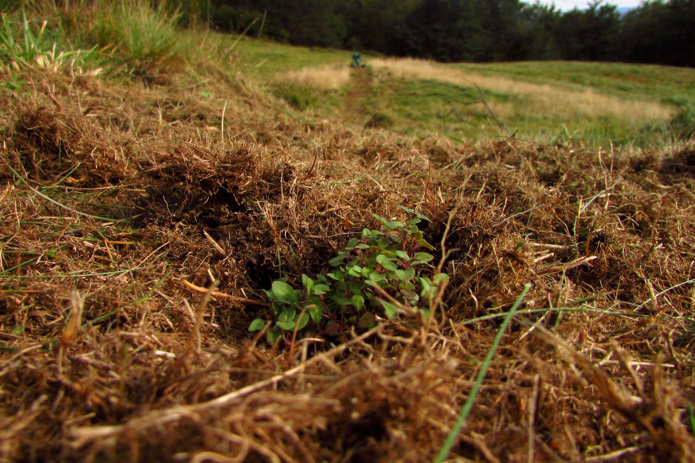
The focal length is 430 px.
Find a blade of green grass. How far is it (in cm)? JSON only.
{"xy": [553, 309], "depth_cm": 25.2}
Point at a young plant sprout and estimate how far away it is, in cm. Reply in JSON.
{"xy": [358, 284], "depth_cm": 26.0}
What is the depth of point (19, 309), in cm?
25.2
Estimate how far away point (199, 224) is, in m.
0.30
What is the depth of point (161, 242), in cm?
29.4
